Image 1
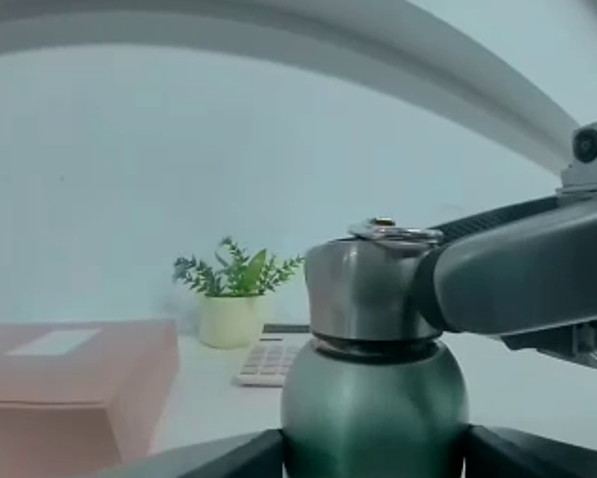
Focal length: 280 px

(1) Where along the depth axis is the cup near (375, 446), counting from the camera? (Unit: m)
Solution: Approx. 0.06 m
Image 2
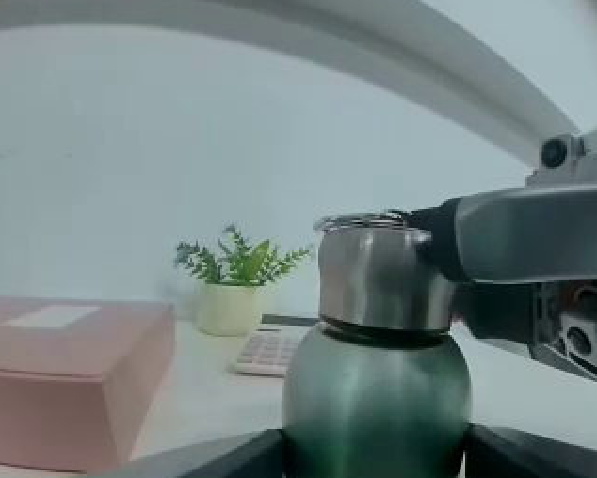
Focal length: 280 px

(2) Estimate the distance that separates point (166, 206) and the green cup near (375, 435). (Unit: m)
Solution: Approx. 0.54 m
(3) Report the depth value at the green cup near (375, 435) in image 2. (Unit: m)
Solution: Approx. 0.06 m
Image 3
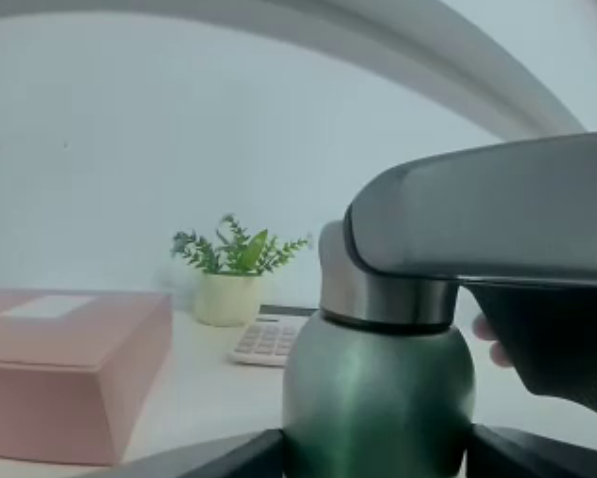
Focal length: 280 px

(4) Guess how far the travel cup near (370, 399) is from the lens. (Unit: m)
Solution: Approx. 0.06 m
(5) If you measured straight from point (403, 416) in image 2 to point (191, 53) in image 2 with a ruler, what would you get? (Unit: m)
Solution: Approx. 0.68 m
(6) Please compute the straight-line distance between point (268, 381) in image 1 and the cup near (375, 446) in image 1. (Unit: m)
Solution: Approx. 0.24 m
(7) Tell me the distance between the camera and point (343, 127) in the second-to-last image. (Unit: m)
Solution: Approx. 0.61 m
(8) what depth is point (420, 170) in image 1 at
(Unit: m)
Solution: Approx. 0.67 m
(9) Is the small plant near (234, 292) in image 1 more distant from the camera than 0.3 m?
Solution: Yes
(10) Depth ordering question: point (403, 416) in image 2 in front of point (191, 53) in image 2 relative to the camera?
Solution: Yes
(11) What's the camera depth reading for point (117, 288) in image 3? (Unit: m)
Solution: Approx. 0.49 m
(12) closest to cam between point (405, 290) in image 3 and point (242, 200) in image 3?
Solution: Point (405, 290) in image 3
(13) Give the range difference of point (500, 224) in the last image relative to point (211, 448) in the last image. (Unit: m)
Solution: Approx. -0.02 m
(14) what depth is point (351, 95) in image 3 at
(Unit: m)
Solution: Approx. 0.61 m
